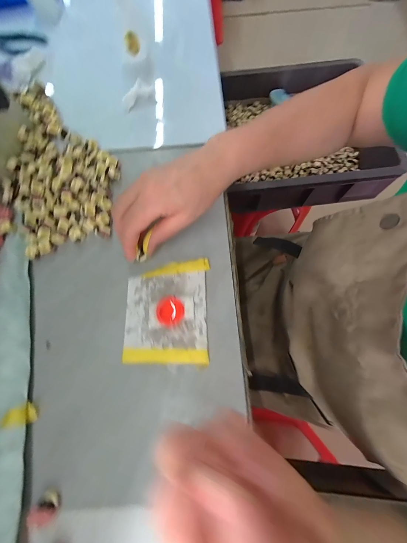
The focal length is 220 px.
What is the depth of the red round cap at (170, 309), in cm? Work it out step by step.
Edges: (170, 296), (170, 327)
Physical size ~ 3.4 cm
Size in pixels = 327 - 296 = 31 px
Depth = focal length * physical size / size in pixels = 220 * 3.4 / 31 = 24.1 cm
